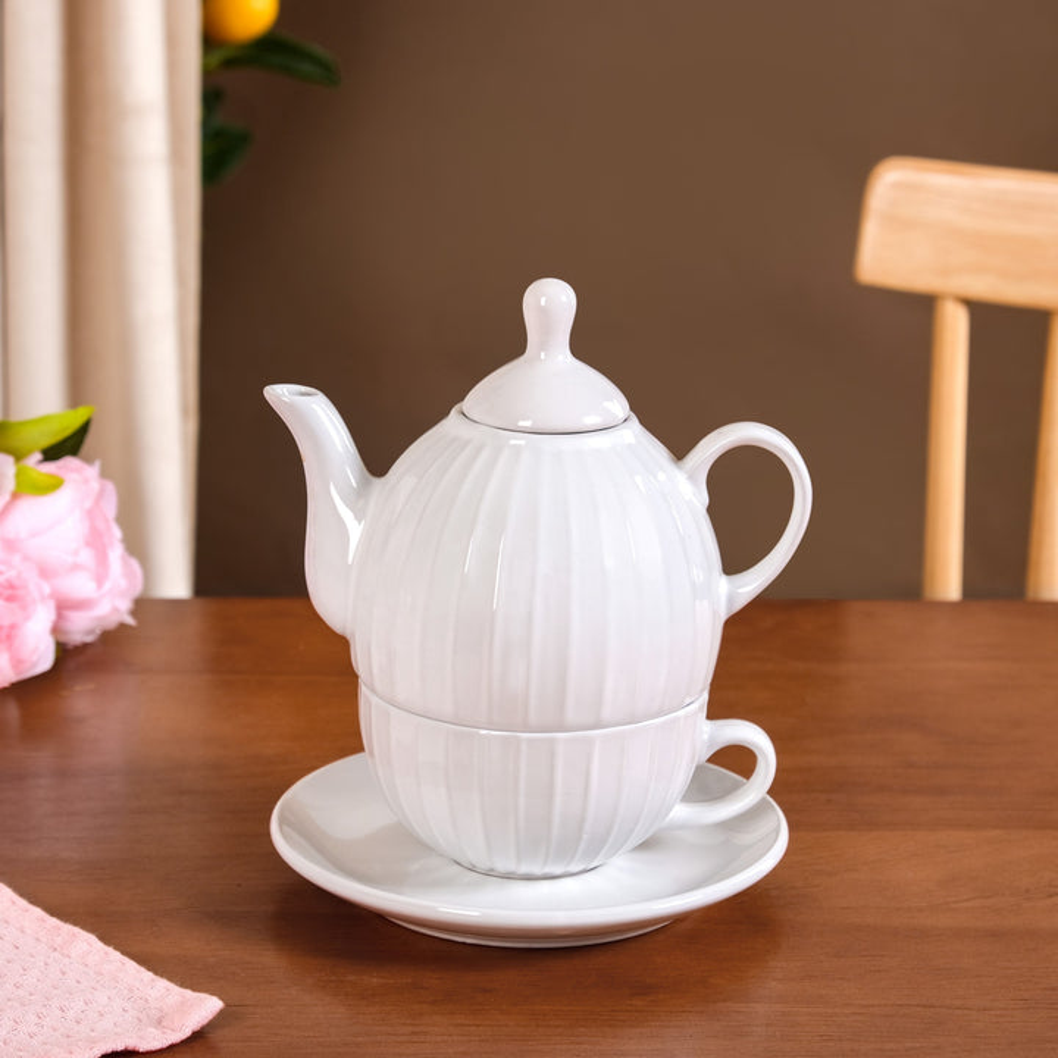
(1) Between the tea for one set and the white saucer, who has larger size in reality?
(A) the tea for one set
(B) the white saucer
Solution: (A) the tea for one set
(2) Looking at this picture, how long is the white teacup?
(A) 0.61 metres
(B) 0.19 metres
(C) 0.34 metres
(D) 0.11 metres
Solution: (D) 0.11 metres
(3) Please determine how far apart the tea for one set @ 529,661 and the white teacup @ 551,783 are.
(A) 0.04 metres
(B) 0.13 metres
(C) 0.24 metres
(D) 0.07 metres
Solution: (A) 0.04 metres
